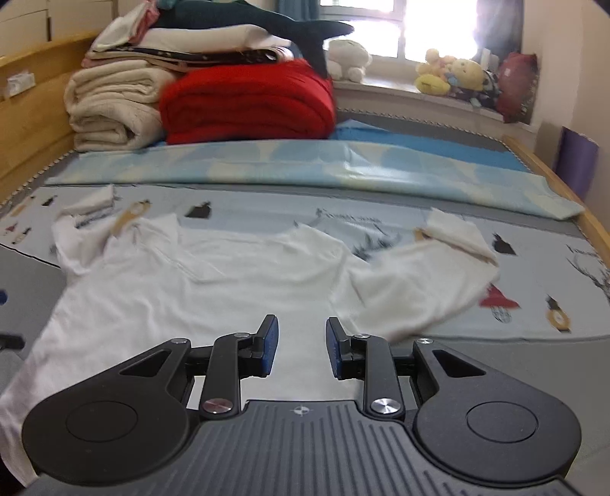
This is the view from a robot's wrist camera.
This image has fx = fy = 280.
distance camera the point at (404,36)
151.0 centimeters.
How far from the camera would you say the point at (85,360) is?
27.4 centimeters.
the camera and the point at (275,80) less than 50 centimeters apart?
No.
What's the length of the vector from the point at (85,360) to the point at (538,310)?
67.4 centimeters.
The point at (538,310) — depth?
34.1 centimeters.
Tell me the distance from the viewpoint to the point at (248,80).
70.5 centimeters.
